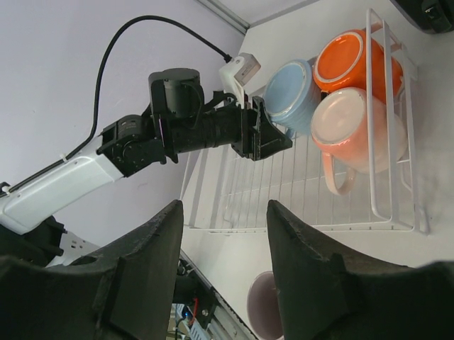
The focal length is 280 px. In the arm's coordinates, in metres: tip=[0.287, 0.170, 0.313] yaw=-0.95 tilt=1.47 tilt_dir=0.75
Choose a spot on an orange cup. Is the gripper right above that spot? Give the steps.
Orange cup: at (339, 69)
Spot straight below the gripper: (440, 263)
Offset right in the image ≈ 0.004 m
Offset up in the image ≈ 0.224 m
Image right, in the arm's axes = (cos(yaw), sin(yaw)) = (cos(-0.95), sin(-0.95)) = (0.582, -0.813)
Image up, in the arm's axes = (-sin(yaw), cos(yaw)) = (0.813, 0.582)
Move = offset right * image right + offset up * image up = 0.004 * (0.582, -0.813) + 0.224 * (0.813, 0.582) = (0.184, 0.127) m
Goal = tip + move = (0.287, 0.170) + (0.184, 0.127) = (0.471, 0.297) m
Distance to move = sqrt(0.184^2 + 0.127^2) = 0.224 m
Lined up (within 0.02 m)? 0.224 >= 0.02, so no
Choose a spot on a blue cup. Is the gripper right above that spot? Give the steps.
Blue cup: at (292, 93)
Spot straight below the gripper: (440, 263)
Offset right in the image ≈ -0.070 m
Offset up in the image ≈ 0.238 m
Image right, in the arm's axes = (cos(yaw), sin(yaw)) = (cos(-0.95), sin(-0.95)) = (0.582, -0.813)
Image up, in the arm's axes = (-sin(yaw), cos(yaw)) = (0.813, 0.582)
Move = offset right * image right + offset up * image up = -0.070 * (0.582, -0.813) + 0.238 * (0.813, 0.582) = (0.153, 0.195) m
Goal = tip + move = (0.287, 0.170) + (0.153, 0.195) = (0.440, 0.365) m
Distance to move = sqrt(0.153^2 + 0.195^2) = 0.248 m
Lined up (within 0.02 m)? 0.248 >= 0.02, so no
